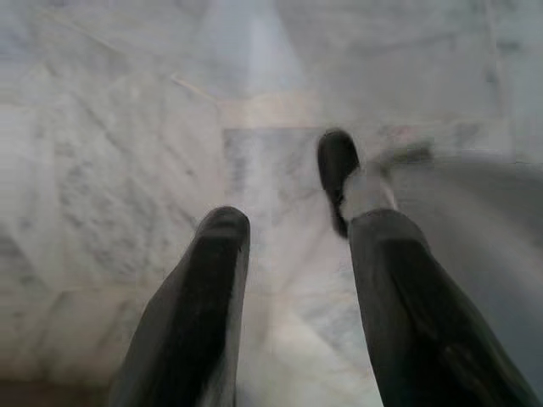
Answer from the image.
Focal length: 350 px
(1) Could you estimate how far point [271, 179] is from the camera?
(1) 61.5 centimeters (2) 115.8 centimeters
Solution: (1) 61.5 centimeters
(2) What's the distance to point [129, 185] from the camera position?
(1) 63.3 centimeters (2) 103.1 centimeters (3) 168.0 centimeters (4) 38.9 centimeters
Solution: (1) 63.3 centimeters
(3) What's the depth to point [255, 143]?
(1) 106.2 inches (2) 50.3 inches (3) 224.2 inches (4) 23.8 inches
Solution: (4) 23.8 inches
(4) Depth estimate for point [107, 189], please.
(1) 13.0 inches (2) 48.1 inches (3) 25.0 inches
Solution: (3) 25.0 inches
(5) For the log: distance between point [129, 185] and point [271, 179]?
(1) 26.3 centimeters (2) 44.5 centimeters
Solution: (1) 26.3 centimeters
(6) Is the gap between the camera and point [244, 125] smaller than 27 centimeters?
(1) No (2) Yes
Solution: (1) No
